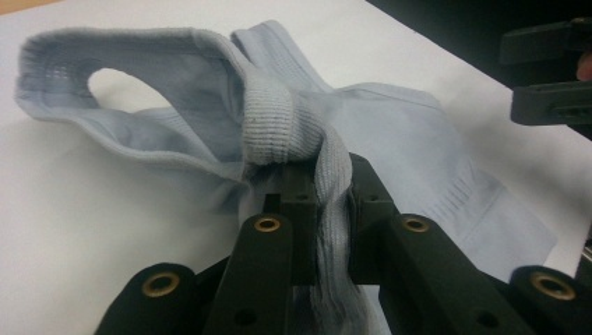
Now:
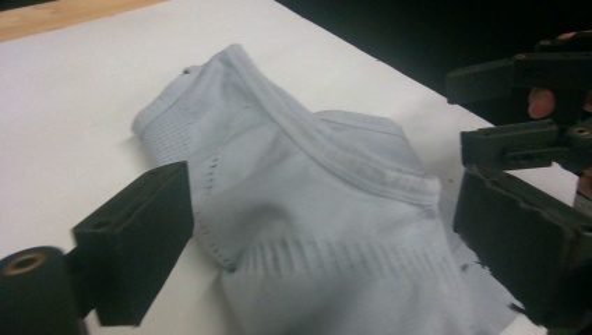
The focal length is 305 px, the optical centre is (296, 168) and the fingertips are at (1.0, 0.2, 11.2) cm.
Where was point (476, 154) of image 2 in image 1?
[526, 108]
